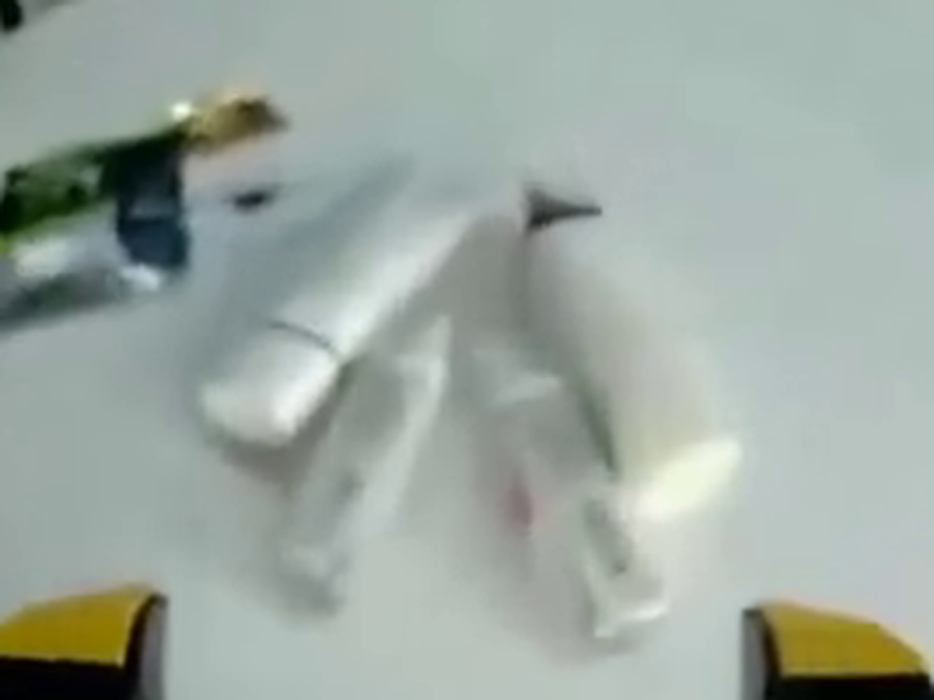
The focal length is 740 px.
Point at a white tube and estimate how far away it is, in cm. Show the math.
Position in the image: (372, 442)
Edges: (321, 434), (411, 474)
Apparent size = √((411 − 321)² + (474 − 434)²) = 98 px
Real size ≈ 3.2 cm
Distance = focal length × real size / apparent size = 740 × 3.2 / 98 = 24.2 cm
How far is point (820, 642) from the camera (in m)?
0.084
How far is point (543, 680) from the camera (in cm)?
19.5
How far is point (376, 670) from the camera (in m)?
0.200
